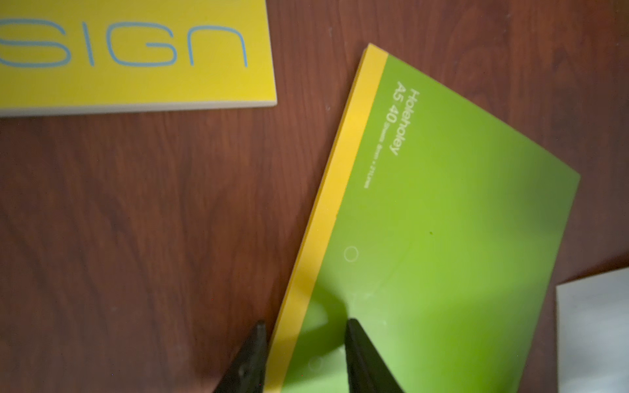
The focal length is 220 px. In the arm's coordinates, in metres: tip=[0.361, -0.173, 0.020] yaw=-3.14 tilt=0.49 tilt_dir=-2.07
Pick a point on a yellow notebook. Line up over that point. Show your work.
Yellow notebook: pixel (136, 51)
Going straight down, the gripper lands at: (309, 319)
Error right in the image ≈ -0.063 m
Error up in the image ≈ 0.100 m
Image right, in the arm's axes = (cos(yaw), sin(yaw)) = (cos(-3.14), sin(-3.14)) = (-1.000, -0.002)
Image up, in the arm's axes = (-sin(yaw), cos(yaw)) = (0.002, -1.000)
Move = error right × image right + error up × image up = -0.063 × (-1.000, -0.002) + 0.100 × (0.002, -1.000) = (0.063, -0.100) m
Goal = tip + move = (0.361, -0.173) + (0.063, -0.100) = (0.424, -0.273) m
Distance to move = √(0.063² + (-0.100)²) = 0.118 m
Lined up to begin with (within 0.02 m)? 0.118 ≥ 0.02, so no
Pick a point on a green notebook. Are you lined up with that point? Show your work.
Green notebook: pixel (443, 221)
Going straight down, the gripper lands at: (309, 319)
Error right in the image ≈ 0.069 m
Error up in the image ≈ 0.039 m
Image right, in the arm's axes = (cos(yaw), sin(yaw)) = (cos(-3.14), sin(-3.14)) = (-1.000, -0.002)
Image up, in the arm's axes = (-sin(yaw), cos(yaw)) = (0.002, -1.000)
Move = error right × image right + error up × image up = 0.069 × (-1.000, -0.002) + 0.039 × (0.002, -1.000) = (-0.069, -0.039) m
Goal = tip + move = (0.361, -0.173) + (-0.069, -0.039) = (0.292, -0.212) m
Distance to move = √((-0.069)² + (-0.039)²) = 0.079 m
Lined up (within 0.02 m)? 0.079 ≥ 0.02, so no
